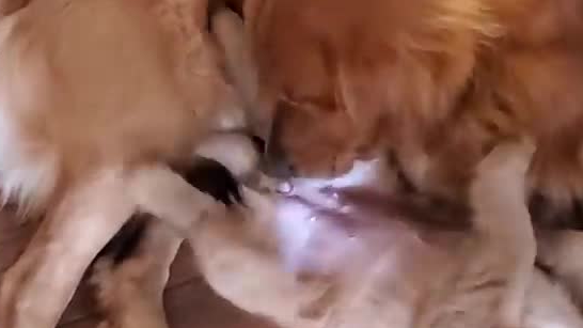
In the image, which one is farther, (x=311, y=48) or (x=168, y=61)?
(x=168, y=61)

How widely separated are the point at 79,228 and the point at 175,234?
13cm

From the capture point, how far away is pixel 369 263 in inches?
55.9

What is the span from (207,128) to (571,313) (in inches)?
19.8

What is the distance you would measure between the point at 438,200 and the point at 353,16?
0.34 metres

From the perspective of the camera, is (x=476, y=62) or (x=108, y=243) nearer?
(x=476, y=62)

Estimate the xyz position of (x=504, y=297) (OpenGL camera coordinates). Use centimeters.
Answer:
(23, -15, -137)

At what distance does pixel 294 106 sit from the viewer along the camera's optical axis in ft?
4.38

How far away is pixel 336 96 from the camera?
132 cm

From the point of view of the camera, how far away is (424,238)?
4.79ft

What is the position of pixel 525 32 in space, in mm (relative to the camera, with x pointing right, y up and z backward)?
(255, 143, -1369)

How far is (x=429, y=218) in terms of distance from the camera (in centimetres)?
153

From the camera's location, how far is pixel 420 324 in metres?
1.38

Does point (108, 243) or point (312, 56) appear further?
point (108, 243)

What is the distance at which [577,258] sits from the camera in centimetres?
146

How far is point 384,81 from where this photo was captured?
4.29 ft

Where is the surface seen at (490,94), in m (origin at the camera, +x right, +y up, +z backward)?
(0.22, 0.08, -1.39)

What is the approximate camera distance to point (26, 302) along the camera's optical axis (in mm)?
1516

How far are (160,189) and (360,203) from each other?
247mm

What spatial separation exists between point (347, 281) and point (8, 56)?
549mm

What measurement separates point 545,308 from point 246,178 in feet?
1.30
